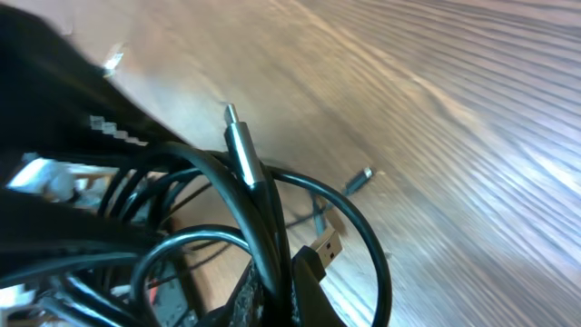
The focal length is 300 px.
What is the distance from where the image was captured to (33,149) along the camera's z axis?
5.00 inches

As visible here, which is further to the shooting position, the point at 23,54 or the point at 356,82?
the point at 356,82

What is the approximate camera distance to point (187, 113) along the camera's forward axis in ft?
1.60

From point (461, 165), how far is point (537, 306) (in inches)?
3.99

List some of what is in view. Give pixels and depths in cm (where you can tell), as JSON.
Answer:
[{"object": "silver-tipped plug", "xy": [240, 141], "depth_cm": 10.1}, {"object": "USB plug", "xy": [328, 247]}]

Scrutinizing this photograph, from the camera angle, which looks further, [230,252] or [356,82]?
[230,252]

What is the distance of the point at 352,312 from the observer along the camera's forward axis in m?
0.26

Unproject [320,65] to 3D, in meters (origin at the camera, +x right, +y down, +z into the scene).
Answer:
(0.036, -0.108, 0.330)

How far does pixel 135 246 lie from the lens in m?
0.10

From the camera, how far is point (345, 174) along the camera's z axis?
0.29m

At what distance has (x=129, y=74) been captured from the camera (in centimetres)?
68.0

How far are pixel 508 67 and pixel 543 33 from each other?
29 millimetres

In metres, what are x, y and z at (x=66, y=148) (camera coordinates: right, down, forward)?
(-0.098, -0.006, 0.129)

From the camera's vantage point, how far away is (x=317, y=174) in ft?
1.01

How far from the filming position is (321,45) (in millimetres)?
333

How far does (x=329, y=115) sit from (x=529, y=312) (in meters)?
0.22

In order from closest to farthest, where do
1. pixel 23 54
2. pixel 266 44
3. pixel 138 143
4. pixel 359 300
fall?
pixel 23 54, pixel 138 143, pixel 359 300, pixel 266 44

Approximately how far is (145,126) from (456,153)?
0.22 meters
